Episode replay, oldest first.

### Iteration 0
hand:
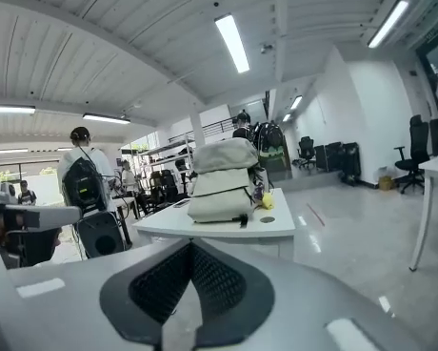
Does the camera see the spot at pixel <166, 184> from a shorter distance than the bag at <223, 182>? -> No
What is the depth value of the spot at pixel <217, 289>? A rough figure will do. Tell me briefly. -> 7 cm.
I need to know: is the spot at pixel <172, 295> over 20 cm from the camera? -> No

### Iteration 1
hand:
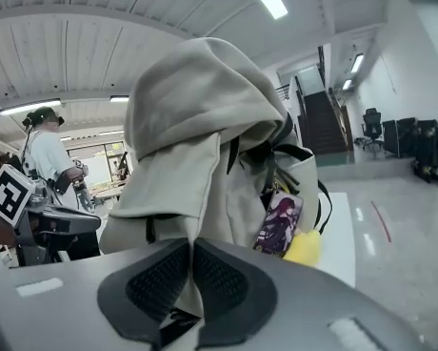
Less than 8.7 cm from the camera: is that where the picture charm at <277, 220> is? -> No
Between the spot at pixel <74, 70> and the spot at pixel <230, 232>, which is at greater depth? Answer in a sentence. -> The spot at pixel <74, 70> is more distant.
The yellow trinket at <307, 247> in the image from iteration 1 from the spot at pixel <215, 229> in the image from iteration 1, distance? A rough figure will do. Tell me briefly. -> Roughly 13 cm.
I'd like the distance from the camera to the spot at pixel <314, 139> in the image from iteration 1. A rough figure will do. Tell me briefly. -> Somewhere near 388 cm.
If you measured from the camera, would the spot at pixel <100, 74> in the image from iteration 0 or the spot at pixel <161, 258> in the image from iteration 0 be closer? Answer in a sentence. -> The spot at pixel <161, 258> in the image from iteration 0 is closest.
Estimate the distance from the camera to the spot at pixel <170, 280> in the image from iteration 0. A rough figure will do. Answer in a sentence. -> The spot at pixel <170, 280> in the image from iteration 0 sits about 8 cm away.
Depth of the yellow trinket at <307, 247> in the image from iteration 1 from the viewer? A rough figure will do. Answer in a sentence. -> The yellow trinket at <307, 247> in the image from iteration 1 sits about 18 cm away.
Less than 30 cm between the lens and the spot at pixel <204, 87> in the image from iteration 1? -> Yes
